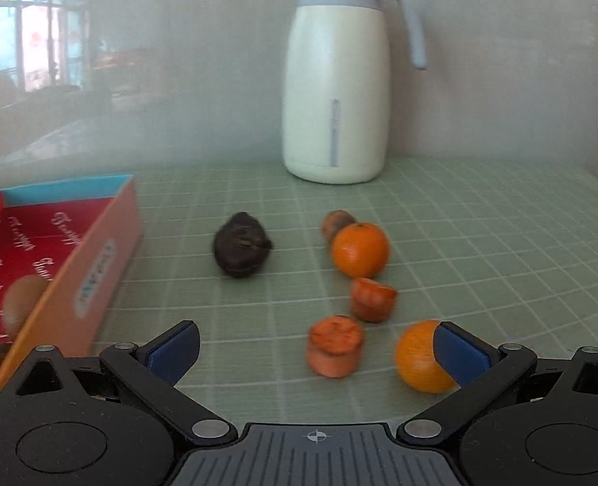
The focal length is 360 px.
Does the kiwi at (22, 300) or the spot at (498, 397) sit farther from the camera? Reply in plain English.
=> Between the kiwi at (22, 300) and the spot at (498, 397), the object deeper in the scene is the kiwi at (22, 300).
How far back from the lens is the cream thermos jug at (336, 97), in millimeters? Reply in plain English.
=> The distance from the camera to the cream thermos jug at (336, 97) is 366 millimeters.
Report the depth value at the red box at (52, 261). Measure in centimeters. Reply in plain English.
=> The red box at (52, 261) sits 27.0 centimeters from the camera.
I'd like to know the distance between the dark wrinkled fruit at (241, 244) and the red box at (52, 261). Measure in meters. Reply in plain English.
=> The distance from the dark wrinkled fruit at (241, 244) to the red box at (52, 261) is 0.181 meters.
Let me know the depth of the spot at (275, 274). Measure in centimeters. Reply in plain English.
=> The depth of the spot at (275, 274) is 26.7 centimeters.
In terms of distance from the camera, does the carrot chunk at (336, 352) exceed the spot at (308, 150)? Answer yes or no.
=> No.
